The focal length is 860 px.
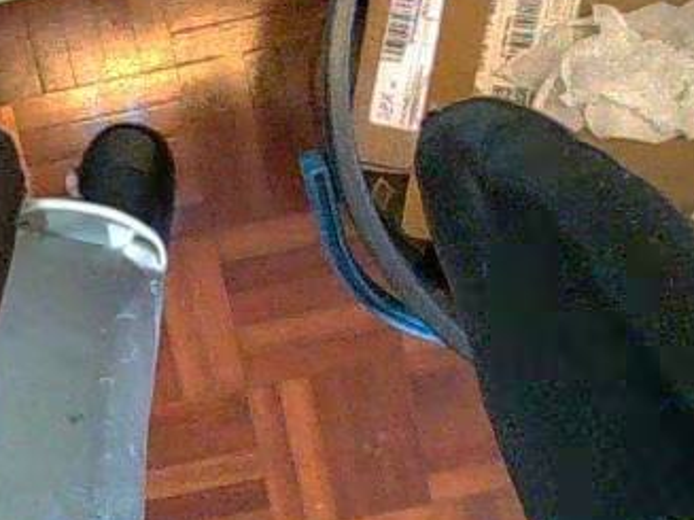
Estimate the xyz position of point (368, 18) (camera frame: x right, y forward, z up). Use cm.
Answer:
(1.0, 41.1, 11.6)

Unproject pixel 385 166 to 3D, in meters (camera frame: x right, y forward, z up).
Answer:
(0.018, 0.438, 0.047)

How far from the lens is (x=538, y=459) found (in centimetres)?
7.8

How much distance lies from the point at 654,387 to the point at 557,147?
2.7 centimetres

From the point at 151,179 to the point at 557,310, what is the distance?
1.850 ft

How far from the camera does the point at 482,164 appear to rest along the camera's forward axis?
0.287ft

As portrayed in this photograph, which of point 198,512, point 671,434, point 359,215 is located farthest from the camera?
point 198,512

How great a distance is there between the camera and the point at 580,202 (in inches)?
2.98

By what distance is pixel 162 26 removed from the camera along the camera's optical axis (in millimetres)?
610

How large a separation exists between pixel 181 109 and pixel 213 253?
0.382ft

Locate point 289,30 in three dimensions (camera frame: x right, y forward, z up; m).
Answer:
(-0.042, 0.623, 0.168)

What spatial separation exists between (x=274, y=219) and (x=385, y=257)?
0.309m

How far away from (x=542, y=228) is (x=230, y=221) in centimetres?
59.7

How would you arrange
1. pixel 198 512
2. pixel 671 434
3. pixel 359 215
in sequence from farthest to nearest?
pixel 198 512, pixel 359 215, pixel 671 434

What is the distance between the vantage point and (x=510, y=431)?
3.33 inches

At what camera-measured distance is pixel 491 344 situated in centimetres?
8.7

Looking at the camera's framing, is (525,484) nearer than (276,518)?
Yes

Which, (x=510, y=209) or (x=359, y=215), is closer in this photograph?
(x=510, y=209)

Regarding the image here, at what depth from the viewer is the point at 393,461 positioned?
2.428 ft

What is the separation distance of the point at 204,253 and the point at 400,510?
27.8 centimetres

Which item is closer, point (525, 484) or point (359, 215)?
point (525, 484)

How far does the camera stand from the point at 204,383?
70.2cm

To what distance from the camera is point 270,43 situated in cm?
62.4
